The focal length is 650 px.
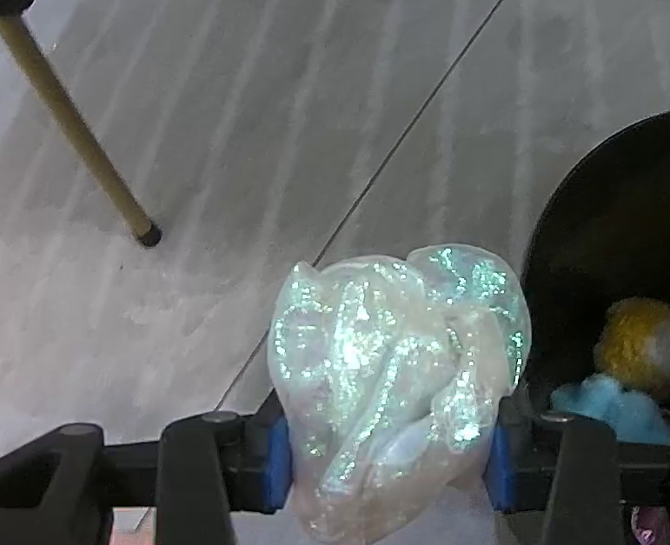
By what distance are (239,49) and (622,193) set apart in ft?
1.70

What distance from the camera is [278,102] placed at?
65.3 centimetres

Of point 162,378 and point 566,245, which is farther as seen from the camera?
point 162,378

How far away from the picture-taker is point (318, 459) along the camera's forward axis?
0.12 m

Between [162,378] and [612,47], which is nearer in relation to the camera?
[162,378]

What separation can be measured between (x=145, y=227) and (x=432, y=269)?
48.0cm

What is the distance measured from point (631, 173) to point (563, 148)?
0.31 m

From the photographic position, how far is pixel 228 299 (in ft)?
1.85

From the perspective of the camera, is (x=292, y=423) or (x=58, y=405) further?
(x=58, y=405)

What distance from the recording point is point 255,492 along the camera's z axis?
100mm

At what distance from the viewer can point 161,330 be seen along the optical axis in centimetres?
56.2

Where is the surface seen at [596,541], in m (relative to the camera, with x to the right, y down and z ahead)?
(0.029, 0.031, 0.065)

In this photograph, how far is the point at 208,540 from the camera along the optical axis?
7.0cm

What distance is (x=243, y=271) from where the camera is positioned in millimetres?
574

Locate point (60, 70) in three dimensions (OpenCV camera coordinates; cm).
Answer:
(-35.1, -24.7, 74.1)

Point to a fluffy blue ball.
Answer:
(613,407)

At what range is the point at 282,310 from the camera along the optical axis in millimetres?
130
